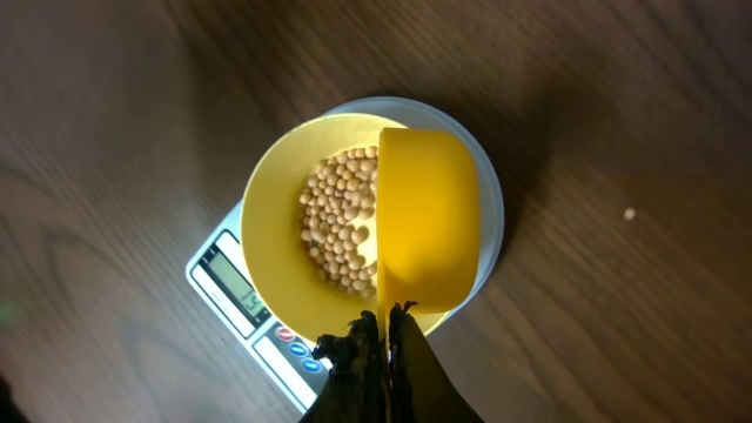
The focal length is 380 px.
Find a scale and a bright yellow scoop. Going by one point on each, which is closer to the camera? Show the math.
Scale: at (277, 348), depth: about 27.6 cm
Bright yellow scoop: at (429, 197), depth: about 11.5 cm
Depths: 11.5 < 27.6
Closer: bright yellow scoop
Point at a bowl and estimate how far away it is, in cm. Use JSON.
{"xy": [314, 309], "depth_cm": 21.3}
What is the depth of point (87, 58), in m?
0.306
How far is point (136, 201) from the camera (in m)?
0.310
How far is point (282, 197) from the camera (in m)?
0.216
